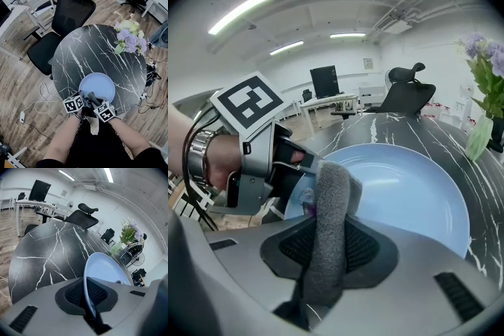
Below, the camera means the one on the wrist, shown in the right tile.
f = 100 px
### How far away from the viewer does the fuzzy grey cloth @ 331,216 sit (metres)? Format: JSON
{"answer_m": 0.088}

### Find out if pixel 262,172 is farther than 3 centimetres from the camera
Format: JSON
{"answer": true}

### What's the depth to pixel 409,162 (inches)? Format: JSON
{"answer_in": 6.4}

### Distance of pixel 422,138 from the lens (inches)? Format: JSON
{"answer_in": 9.7}

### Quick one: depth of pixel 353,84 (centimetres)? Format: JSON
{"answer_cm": 382.4}

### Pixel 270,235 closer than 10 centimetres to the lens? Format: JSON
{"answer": true}

